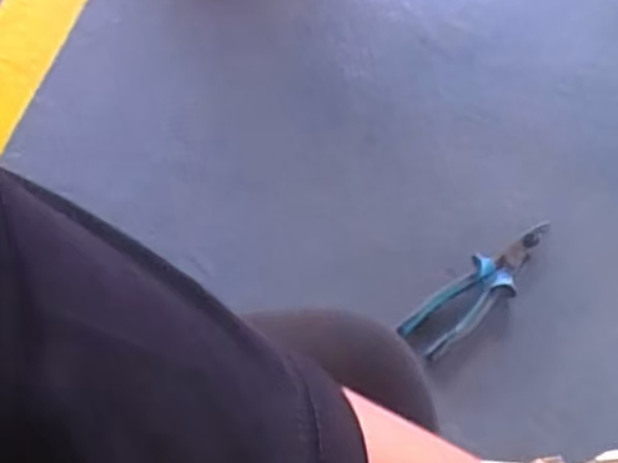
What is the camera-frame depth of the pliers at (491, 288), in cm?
81.4
